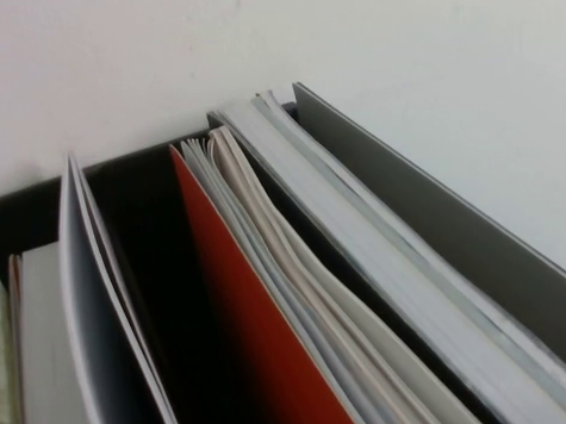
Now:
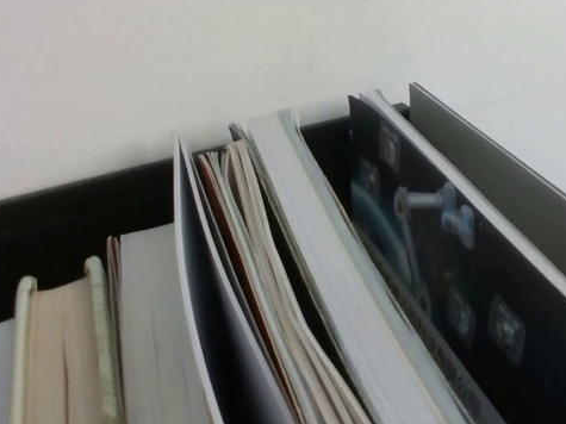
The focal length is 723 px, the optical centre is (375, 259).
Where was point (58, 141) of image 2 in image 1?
out of view
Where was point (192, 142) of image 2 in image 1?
[85, 158]
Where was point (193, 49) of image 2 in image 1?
[73, 69]
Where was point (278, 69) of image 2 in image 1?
[161, 81]
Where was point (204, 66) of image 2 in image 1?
[86, 84]
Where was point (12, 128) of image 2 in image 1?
out of view
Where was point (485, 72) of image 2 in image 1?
[366, 66]
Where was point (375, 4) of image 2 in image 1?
[248, 12]
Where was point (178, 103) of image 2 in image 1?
[66, 121]
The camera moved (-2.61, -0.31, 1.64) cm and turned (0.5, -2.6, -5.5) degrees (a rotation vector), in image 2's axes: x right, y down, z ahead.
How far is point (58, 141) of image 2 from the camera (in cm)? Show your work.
In image 1: out of view, so can't triangulate
Depth by eye ~ 24.6 cm
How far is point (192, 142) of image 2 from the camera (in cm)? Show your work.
In image 1: (85, 158)
Lens distortion: small
With the camera's turn undone = (85, 158) rotated by (-0.5, 2.6, 5.5) degrees = (133, 141)
Parallax in x = 133 - 192 = -59 px
Pixels from centre = 133 - 375 = -242 px
Depth = (focal length * move right - pixels from centre * move ahead) / parallax = (723 * (-2.61) - (-242) * 1.64) / (-59) = (-1887.03 - (-396.88)) / (-59) = -1490.15 / (-59) = 25.3 cm
